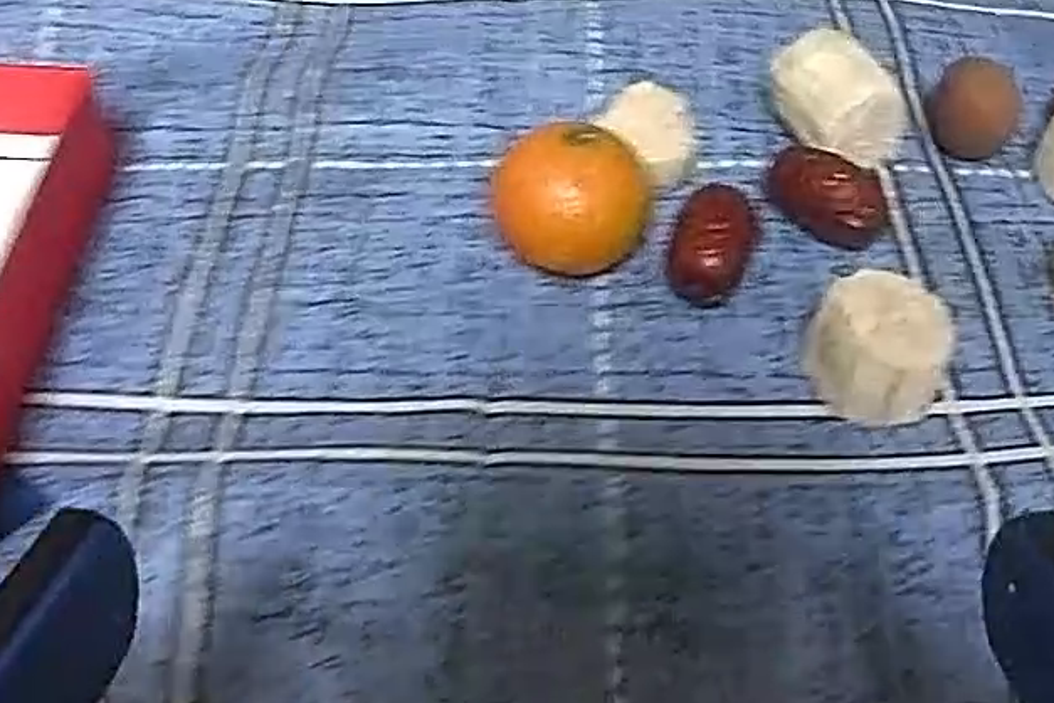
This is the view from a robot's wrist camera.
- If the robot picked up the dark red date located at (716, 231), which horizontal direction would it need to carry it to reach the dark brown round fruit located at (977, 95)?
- right
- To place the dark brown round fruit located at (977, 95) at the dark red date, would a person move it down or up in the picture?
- down
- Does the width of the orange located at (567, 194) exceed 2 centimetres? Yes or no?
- yes
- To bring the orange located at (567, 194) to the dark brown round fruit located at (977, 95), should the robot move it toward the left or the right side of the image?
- right
